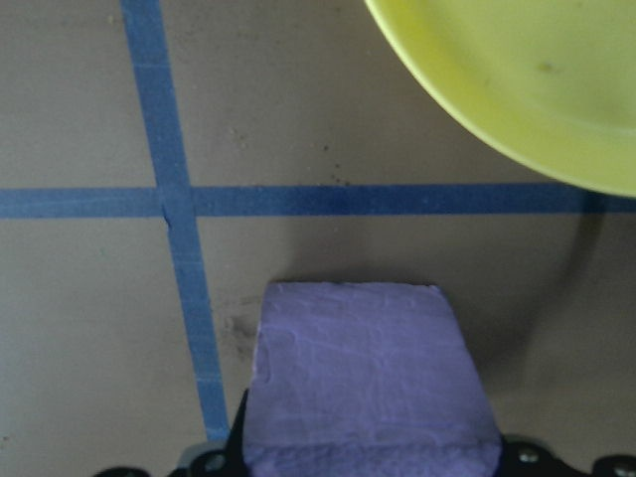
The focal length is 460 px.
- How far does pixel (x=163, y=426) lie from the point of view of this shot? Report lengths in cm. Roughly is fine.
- about 19 cm
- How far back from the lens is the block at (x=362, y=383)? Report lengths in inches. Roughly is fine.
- about 4 in
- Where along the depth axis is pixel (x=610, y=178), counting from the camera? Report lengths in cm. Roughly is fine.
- about 12 cm
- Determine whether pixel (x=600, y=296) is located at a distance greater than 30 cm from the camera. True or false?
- false
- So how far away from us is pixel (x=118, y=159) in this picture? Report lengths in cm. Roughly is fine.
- about 14 cm
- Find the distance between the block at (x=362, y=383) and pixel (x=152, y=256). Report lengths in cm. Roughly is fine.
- about 8 cm
